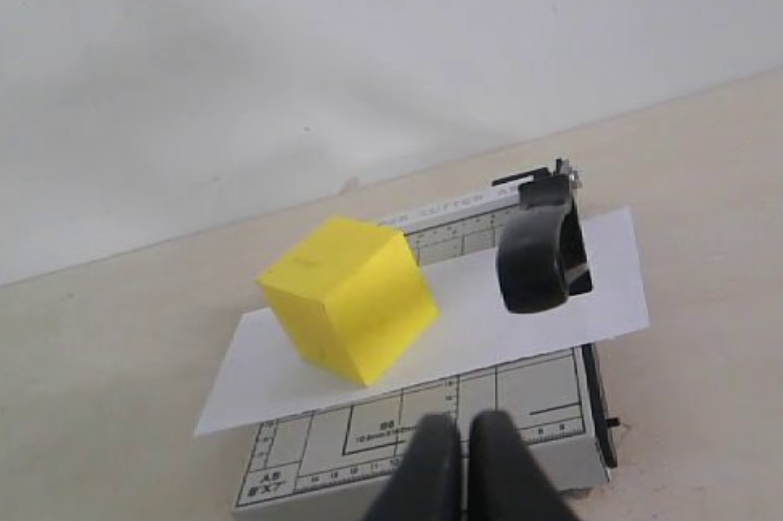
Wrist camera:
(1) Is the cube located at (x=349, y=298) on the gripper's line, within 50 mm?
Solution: No
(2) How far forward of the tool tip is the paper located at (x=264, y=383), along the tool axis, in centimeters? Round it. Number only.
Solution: 29
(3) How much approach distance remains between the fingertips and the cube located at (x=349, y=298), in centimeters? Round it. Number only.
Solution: 26
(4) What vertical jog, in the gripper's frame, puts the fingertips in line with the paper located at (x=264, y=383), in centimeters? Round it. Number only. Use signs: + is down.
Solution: 15
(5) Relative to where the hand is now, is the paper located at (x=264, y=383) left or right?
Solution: left
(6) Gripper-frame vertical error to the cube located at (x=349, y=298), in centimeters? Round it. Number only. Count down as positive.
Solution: 8
